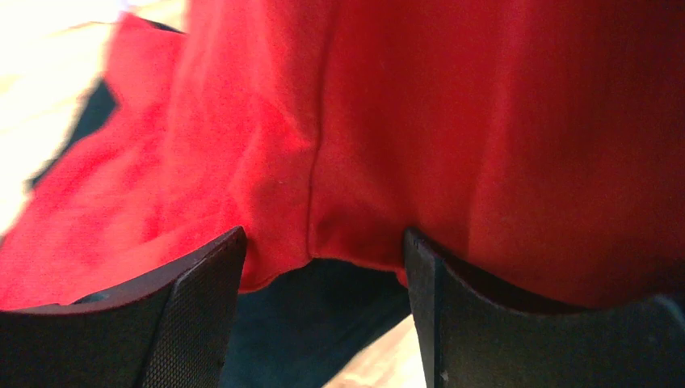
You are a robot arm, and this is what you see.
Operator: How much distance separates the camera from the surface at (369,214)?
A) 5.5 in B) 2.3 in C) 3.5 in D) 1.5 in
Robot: A) 5.5 in
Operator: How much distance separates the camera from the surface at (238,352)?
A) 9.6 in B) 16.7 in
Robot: A) 9.6 in
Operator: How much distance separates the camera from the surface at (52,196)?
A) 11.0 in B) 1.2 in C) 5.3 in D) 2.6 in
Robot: A) 11.0 in
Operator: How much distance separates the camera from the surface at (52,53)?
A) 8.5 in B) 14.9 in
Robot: B) 14.9 in
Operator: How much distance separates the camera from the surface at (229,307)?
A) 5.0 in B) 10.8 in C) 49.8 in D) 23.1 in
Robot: A) 5.0 in
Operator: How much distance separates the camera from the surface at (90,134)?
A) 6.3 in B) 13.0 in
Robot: B) 13.0 in
